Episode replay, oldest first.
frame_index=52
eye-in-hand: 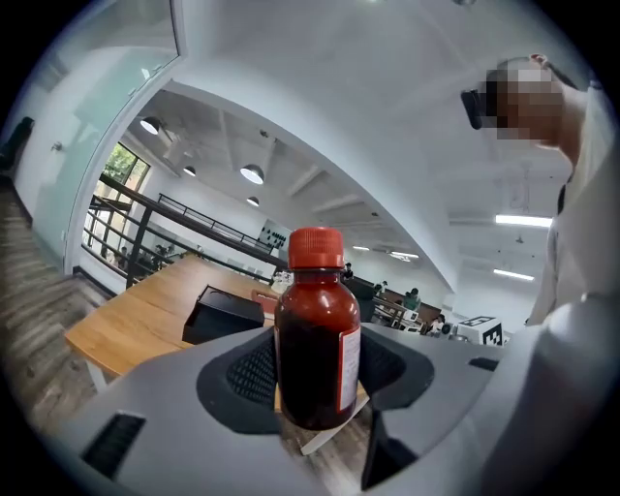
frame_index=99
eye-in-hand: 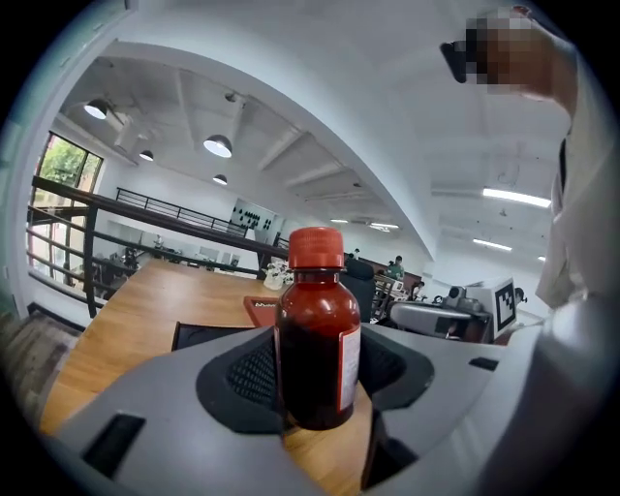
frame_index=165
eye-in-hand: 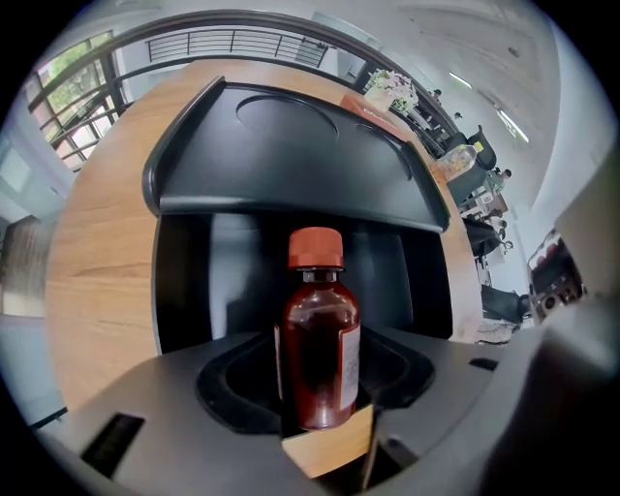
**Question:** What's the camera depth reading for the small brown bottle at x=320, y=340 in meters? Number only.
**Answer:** 0.08

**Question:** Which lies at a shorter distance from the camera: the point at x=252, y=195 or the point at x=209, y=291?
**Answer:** point at x=252, y=195

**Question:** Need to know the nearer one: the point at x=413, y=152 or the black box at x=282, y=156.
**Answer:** black box at x=282, y=156

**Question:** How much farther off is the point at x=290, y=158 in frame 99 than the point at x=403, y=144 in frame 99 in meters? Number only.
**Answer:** 2.50

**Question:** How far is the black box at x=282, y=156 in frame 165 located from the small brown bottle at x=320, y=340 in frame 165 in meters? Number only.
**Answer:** 0.11

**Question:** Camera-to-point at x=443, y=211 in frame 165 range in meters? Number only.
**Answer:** 0.13

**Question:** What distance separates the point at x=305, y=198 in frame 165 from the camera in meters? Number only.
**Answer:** 0.08

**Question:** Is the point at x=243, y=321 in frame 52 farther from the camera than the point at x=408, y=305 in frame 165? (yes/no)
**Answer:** yes

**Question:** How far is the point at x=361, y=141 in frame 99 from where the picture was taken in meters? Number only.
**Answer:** 1.36

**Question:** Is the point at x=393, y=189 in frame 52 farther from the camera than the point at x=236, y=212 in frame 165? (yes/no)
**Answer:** yes

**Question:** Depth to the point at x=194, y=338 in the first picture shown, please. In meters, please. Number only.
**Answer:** 0.29

